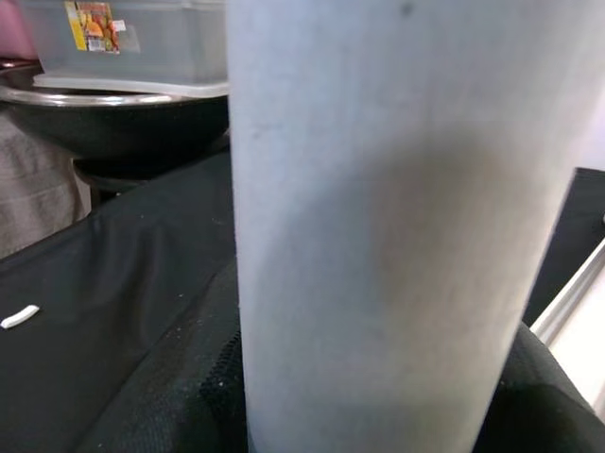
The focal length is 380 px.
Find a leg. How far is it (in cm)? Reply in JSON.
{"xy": [377, 216], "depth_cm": 5.1}
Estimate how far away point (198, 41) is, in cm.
46.0
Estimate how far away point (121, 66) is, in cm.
46.8
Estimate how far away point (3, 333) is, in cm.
22.2
